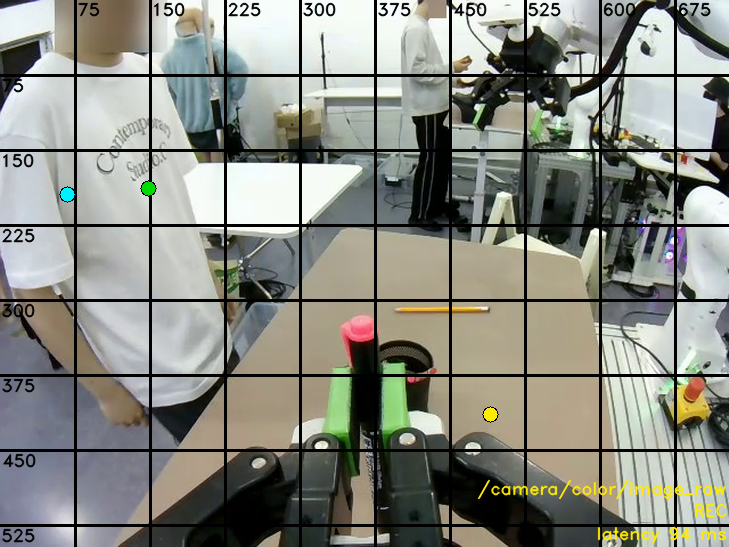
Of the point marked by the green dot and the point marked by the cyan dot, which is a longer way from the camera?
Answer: point marked by the green dot
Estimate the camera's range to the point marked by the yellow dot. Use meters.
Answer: 0.563
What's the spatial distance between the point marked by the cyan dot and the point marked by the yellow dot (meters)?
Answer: 0.654
